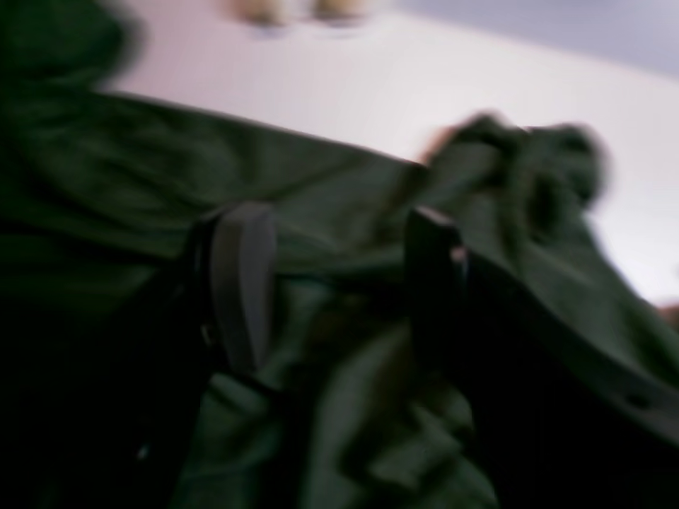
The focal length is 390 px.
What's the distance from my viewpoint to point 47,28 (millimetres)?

About 242 mm.

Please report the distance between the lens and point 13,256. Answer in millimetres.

Approximately 215 mm.

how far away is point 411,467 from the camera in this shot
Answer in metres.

It's about 0.206 m away.

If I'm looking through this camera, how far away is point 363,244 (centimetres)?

Depth: 23.8 cm.

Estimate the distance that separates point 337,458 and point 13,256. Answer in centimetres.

That's roughly 21.1 cm.

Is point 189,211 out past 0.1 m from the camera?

yes

